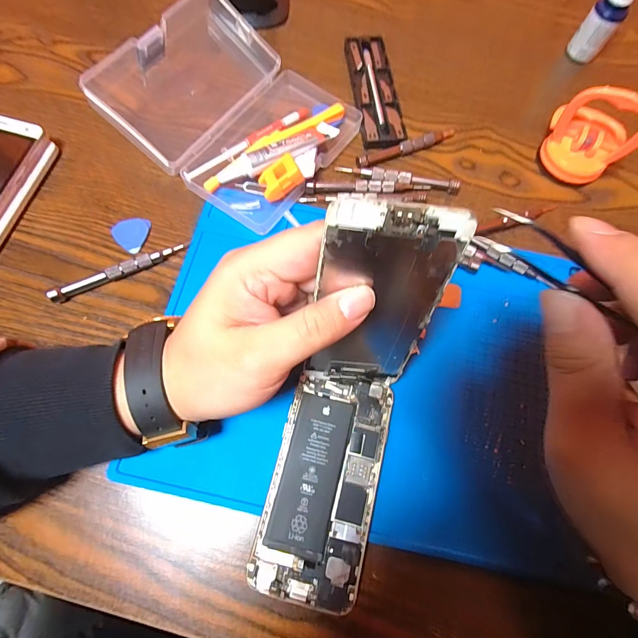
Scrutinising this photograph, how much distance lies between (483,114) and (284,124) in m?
0.19

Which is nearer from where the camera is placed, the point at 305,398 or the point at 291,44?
the point at 305,398

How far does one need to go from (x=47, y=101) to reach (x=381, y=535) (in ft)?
1.48

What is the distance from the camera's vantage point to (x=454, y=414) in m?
0.25

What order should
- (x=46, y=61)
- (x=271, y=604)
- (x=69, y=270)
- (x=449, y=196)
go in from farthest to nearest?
(x=46, y=61) → (x=449, y=196) → (x=69, y=270) → (x=271, y=604)

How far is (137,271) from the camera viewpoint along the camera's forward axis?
268 mm

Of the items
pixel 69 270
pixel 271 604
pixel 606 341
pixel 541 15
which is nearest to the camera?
pixel 606 341

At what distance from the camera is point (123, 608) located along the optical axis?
0.682 ft

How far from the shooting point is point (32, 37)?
34.3 cm

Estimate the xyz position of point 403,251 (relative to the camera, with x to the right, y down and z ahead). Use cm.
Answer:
(3.8, -3.0, 15.8)

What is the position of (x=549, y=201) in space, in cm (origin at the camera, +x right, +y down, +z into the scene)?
(20.0, -10.2, 30.6)

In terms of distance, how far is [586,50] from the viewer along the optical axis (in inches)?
13.75

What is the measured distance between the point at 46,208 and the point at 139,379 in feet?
0.67

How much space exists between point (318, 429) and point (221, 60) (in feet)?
1.15

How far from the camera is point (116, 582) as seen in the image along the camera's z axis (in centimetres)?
21.2

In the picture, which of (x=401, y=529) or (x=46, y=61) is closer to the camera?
(x=401, y=529)

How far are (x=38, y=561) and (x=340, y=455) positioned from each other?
0.636ft

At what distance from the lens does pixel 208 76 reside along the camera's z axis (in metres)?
0.34

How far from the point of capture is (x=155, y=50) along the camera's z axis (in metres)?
0.29

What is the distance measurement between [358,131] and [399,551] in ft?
1.09

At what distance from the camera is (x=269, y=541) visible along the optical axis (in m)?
0.21

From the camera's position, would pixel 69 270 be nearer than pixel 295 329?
No

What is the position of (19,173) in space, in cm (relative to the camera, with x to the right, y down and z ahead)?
(-23.4, -11.4, 27.6)
